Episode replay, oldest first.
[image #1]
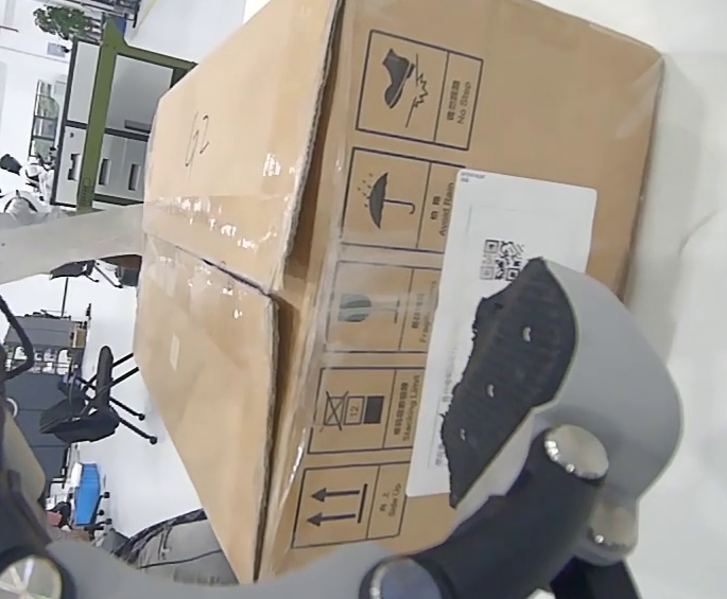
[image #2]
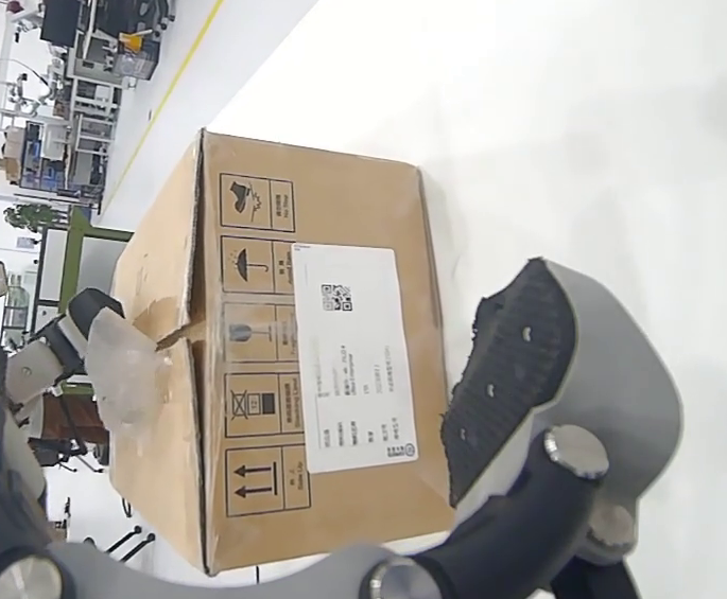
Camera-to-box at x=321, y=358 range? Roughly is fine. Roughly 30 centimetres
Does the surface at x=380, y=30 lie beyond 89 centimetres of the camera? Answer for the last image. No
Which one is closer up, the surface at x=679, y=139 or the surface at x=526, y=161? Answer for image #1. The surface at x=526, y=161
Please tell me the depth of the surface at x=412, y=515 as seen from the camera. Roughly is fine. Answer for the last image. Roughly 32 centimetres
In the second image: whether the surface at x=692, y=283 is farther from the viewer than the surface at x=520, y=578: Yes
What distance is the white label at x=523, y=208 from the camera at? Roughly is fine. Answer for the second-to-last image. Roughly 20 centimetres
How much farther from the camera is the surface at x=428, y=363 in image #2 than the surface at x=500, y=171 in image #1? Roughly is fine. 15 centimetres
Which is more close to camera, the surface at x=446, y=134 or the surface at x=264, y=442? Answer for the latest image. The surface at x=264, y=442
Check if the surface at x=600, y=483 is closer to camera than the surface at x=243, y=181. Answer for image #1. Yes
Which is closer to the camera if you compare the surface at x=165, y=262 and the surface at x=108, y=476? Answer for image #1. The surface at x=165, y=262
